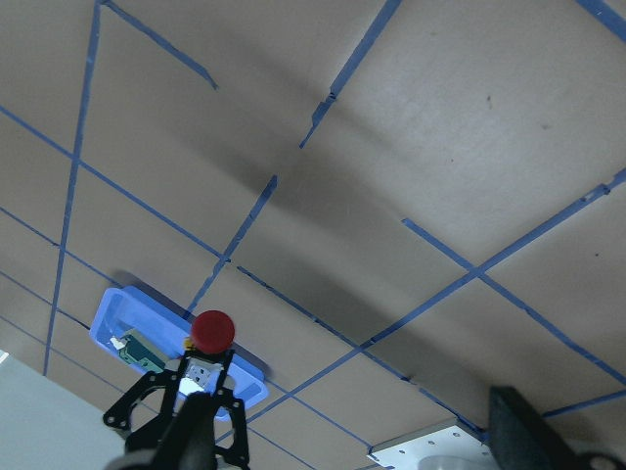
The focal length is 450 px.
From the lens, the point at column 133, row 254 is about 71.5 cm away.
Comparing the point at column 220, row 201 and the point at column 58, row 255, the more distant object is the point at column 58, row 255.
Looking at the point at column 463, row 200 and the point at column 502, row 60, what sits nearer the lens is the point at column 502, row 60.
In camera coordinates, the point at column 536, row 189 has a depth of 41.8 cm.
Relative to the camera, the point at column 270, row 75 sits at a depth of 43.6 cm.
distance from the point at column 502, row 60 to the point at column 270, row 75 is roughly 20.6 cm
